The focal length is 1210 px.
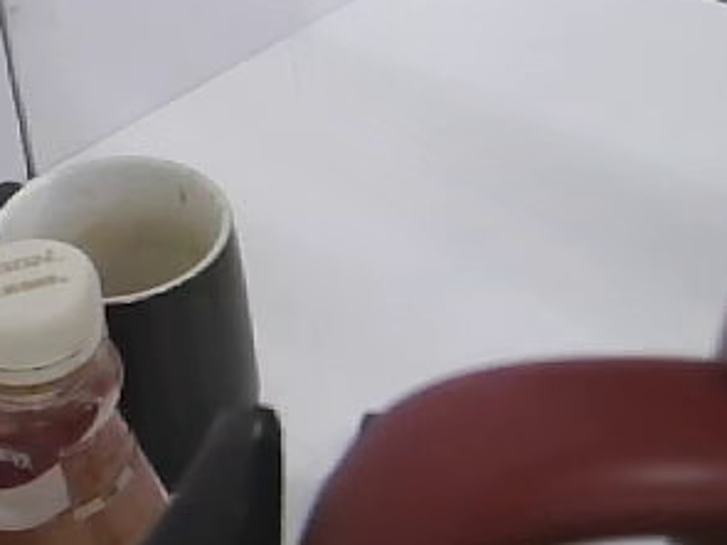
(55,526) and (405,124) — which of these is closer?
(55,526)

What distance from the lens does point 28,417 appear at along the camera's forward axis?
10.74 inches

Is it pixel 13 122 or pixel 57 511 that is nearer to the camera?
pixel 57 511

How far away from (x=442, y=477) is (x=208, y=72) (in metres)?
0.601

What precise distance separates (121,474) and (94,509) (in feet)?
0.035

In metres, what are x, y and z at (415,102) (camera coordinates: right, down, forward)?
(0.028, -0.090, 0.641)

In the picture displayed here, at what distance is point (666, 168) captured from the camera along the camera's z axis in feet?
1.939

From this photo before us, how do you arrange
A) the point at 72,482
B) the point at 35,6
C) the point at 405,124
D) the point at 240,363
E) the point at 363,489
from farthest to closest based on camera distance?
the point at 405,124 → the point at 35,6 → the point at 240,363 → the point at 72,482 → the point at 363,489

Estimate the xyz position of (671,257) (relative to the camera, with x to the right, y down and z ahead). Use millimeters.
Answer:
(133, -7, 535)

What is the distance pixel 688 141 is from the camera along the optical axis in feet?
2.005

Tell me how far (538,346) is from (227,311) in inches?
5.43

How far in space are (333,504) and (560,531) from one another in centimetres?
1.6

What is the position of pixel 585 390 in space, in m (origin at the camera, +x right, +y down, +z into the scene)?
(0.015, 0.008, 0.083)

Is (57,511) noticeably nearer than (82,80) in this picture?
Yes

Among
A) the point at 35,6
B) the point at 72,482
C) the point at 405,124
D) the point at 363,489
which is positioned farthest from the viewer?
the point at 405,124

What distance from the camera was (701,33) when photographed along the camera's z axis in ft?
2.304

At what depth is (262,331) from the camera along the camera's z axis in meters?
0.493

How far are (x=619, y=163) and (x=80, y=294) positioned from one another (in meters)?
0.380

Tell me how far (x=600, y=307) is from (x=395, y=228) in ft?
0.325

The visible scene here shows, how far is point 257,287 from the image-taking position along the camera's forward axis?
0.516m

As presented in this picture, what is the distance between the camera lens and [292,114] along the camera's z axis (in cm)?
62.9

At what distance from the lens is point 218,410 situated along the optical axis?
424 millimetres

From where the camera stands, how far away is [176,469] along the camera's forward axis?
420mm
